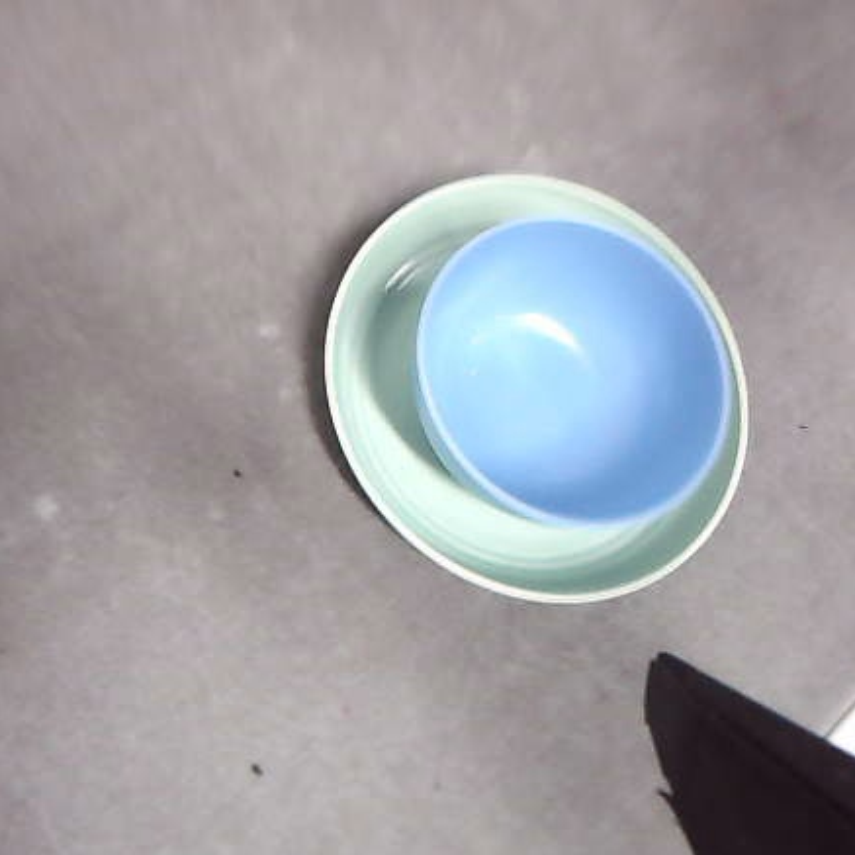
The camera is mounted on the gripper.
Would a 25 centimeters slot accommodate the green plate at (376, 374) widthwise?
Yes.
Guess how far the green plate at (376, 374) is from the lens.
Maybe 40.5 centimeters.
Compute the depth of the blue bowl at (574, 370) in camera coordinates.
42.7 centimeters.
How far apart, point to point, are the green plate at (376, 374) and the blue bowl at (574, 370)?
Around 9.8 centimeters, point to point.
